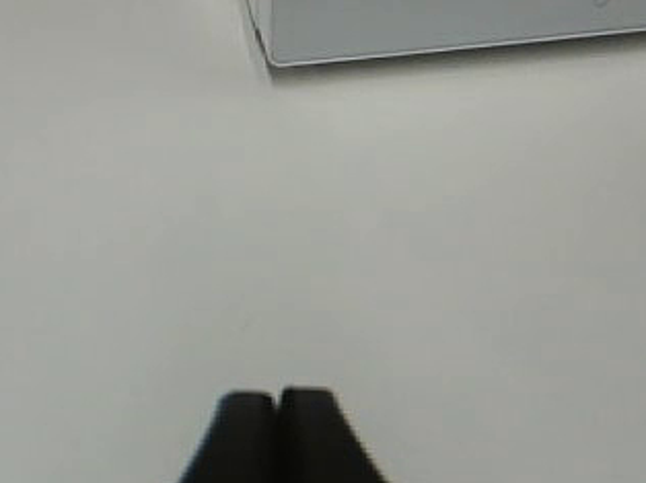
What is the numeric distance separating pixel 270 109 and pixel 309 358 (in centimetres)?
14.9

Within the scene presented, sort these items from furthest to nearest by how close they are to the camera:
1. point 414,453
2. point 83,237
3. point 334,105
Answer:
point 334,105, point 83,237, point 414,453

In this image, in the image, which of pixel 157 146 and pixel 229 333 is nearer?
pixel 229 333

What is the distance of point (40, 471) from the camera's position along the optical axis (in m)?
0.386

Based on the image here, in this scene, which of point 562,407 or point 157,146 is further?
point 157,146

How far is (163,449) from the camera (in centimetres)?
39.5

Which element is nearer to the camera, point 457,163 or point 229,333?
point 229,333

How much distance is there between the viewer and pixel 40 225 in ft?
1.516

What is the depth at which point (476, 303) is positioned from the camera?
1.459 ft

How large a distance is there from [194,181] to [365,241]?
8.7cm

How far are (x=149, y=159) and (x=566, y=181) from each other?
0.201 meters

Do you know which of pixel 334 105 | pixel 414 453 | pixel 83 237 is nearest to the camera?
pixel 414 453

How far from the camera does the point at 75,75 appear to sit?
0.526 m

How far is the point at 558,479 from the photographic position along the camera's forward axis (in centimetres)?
39.5

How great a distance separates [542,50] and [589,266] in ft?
0.477

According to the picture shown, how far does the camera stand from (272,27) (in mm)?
493

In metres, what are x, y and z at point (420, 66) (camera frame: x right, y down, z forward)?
(0.052, -0.093, 0.539)

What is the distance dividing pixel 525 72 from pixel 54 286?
10.57 inches

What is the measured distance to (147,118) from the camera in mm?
508

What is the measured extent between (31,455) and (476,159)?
0.815 feet

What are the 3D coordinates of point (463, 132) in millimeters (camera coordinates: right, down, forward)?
(70, -55, 510)

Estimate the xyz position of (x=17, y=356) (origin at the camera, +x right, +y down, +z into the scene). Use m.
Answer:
(-0.126, 0.048, 0.417)

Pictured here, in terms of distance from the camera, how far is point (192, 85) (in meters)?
0.525
